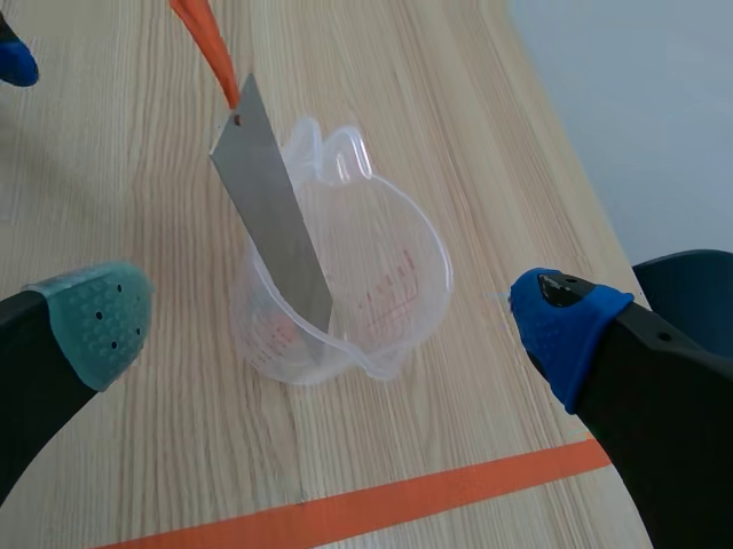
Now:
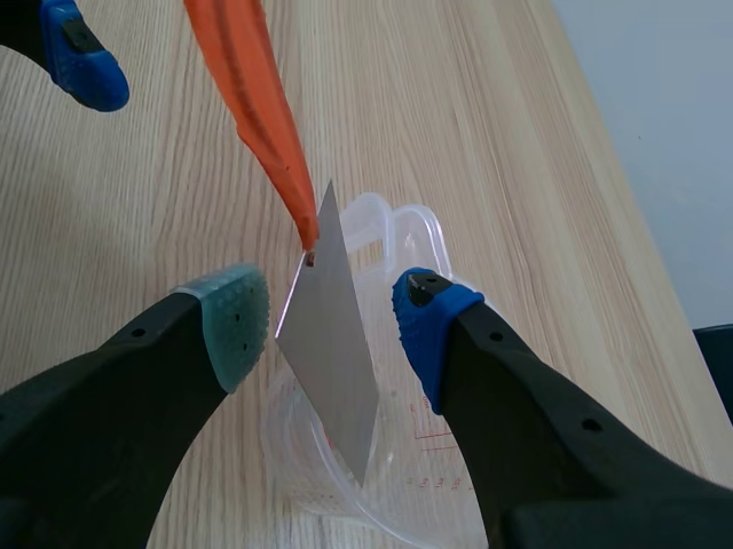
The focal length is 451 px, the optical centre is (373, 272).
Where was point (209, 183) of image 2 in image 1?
[175, 132]
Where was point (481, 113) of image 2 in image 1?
[422, 73]
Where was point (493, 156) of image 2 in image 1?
[434, 109]
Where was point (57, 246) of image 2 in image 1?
[50, 180]
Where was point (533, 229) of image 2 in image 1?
[473, 171]
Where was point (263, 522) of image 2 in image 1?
[237, 391]
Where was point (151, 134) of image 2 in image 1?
[122, 92]
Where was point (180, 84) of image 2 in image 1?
[144, 51]
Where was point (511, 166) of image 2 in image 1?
[451, 118]
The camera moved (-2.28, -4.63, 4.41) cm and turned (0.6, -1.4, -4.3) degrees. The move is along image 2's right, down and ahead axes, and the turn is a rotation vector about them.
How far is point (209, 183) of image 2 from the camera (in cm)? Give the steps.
In image 1: (175, 132)
Lens distortion: small
Without the rotation = (175, 132) rotated by (-0.6, 1.4, 4.3) degrees = (199, 125)
Shift in y = 125 - 183 = -58 px
Pixels from centre = 125 - 272 = -147 px
Depth = (focal length * move down - pixels from centre * move ahead) / shift = (451 * (-4.63) - (-147) * 4.41) / (-58) = (-2088.13 - (-648.27)) / (-58) = -1439.86 / (-58) = 24.8 cm
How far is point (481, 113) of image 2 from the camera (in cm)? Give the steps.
In image 1: (422, 73)
Lens distortion: small
Without the rotation = (422, 73) rotated by (-0.6, 1.4, 4.3) degrees = (448, 83)
Shift in x = 448 - 481 = -33 px
Pixels from centre = 448 - 373 = 75 px
Depth = (focal length * move right - pixels from centre * move ahead) / shift = (451 * (-2.28) - 75 * 4.41) / (-33) = (-1028.28 - 330.75) / (-33) = -1359.03 / (-33) = 41.2 cm
